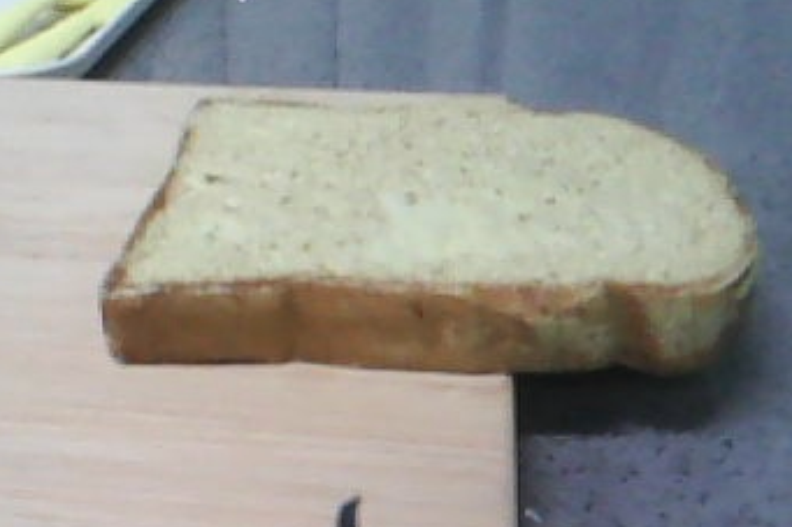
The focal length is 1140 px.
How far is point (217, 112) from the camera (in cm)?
33.0
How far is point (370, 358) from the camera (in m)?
0.248
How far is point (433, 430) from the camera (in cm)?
22.7
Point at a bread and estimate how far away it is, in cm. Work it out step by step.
Position in the image: (433, 233)
Edge pixels: (137, 224), (755, 244)
Apparent size = √((755 − 137)² + (244 − 224)²) = 618 px
True size ≈ 14.0 cm
Depth = focal length × true size ÷ apparent size = 1140 × 14.0 ÷ 618 = 25.8 cm
